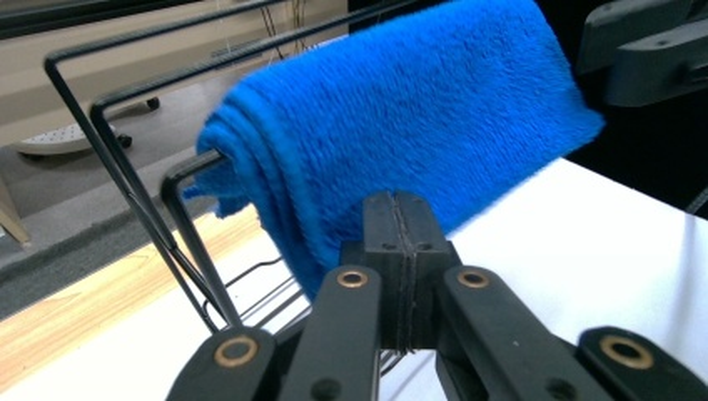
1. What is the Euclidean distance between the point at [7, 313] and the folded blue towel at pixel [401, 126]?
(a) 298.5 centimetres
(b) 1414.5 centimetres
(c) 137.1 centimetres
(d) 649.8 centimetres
c
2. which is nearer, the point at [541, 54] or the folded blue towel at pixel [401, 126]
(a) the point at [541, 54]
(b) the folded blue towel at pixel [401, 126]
b
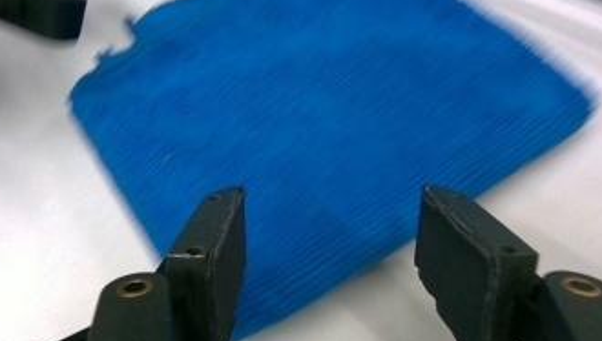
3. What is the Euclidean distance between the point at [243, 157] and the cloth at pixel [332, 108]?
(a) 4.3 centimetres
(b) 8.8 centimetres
a
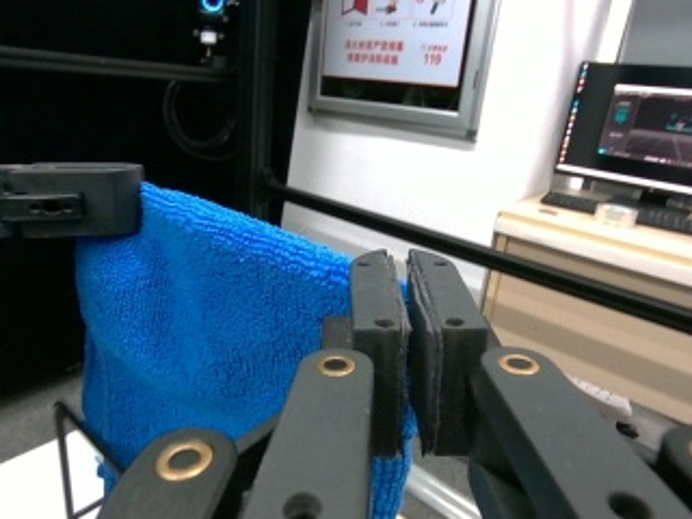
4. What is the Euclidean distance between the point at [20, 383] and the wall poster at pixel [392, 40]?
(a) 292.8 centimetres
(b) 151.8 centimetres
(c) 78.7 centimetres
b
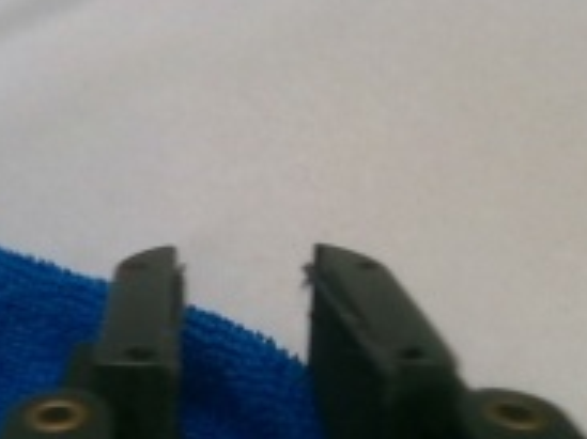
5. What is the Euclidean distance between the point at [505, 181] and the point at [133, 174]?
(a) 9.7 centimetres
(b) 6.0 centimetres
a
